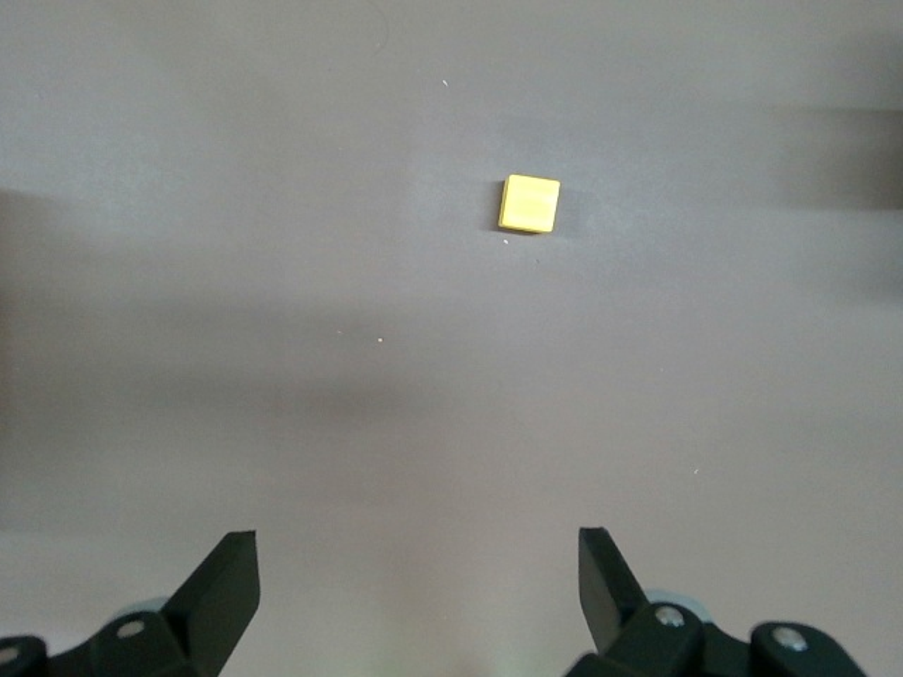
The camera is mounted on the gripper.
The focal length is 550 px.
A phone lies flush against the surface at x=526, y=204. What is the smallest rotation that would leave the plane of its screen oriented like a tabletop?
1 degree
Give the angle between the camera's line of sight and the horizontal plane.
81 degrees
